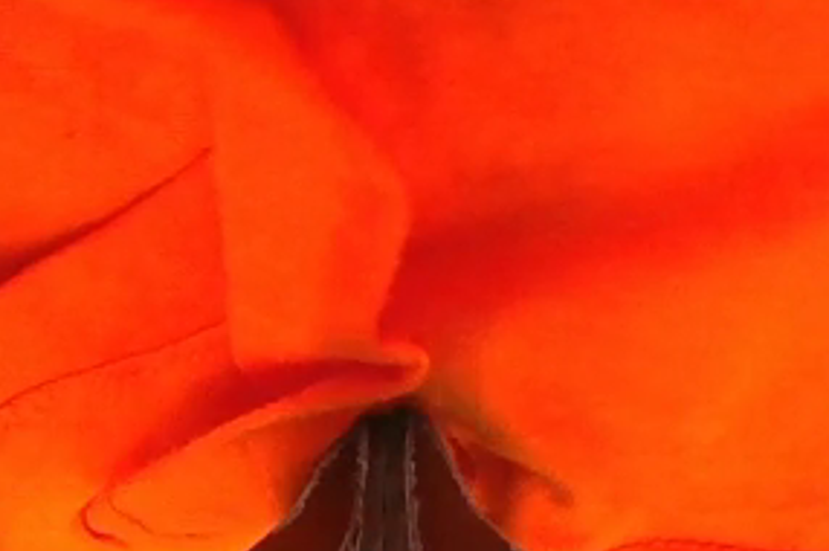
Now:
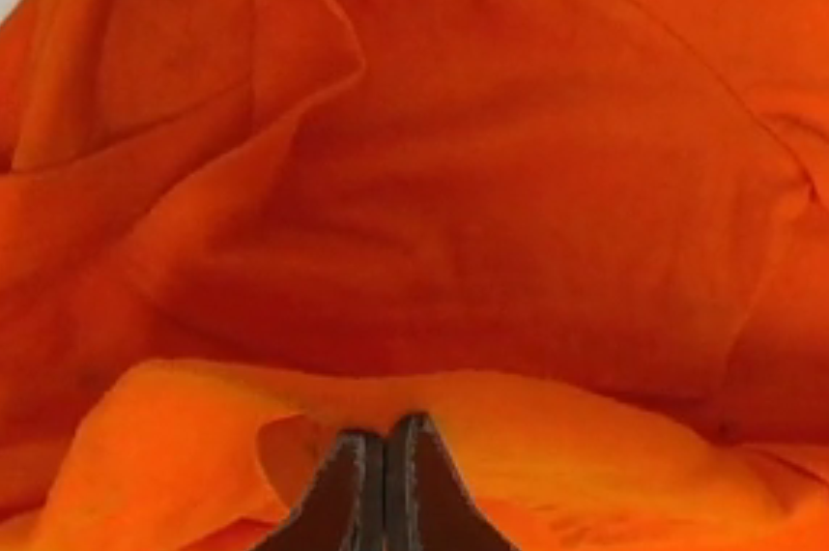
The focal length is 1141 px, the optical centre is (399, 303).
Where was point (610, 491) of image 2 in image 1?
out of view
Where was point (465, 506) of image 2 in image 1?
on the gripper
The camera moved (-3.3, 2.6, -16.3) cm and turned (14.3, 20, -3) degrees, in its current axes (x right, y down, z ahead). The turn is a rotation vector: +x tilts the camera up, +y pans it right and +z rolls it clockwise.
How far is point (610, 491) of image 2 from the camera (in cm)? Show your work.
Same point in image 1: out of view, so can't triangulate
Depth by eye ≈ 27.8 cm
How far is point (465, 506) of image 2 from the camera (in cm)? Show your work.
Same point in image 1: it moves with the camera, so can't triangulate
Depth by eye ≈ 11.0 cm
